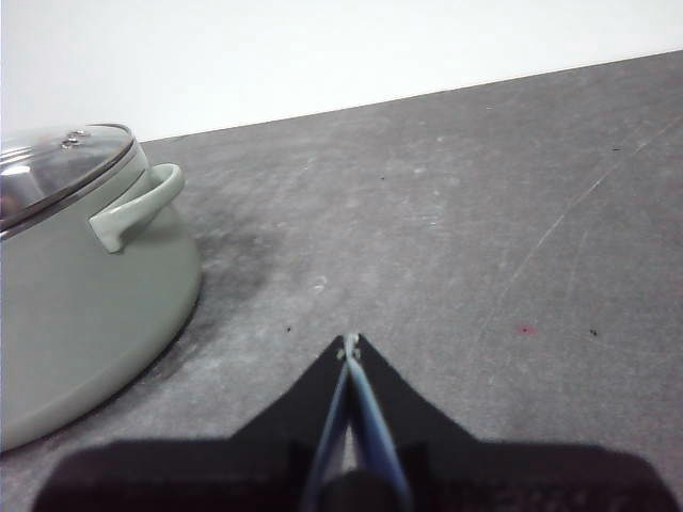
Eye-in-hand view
From where the picture was taken, the spot at pixel <322, 133> is about 70.2 cm away.
From where the picture was taken, the spot at pixel <621, 128> is about 48.6 cm away.
The spot at pixel <326, 29> lies at roughly 72.3 cm from the camera.
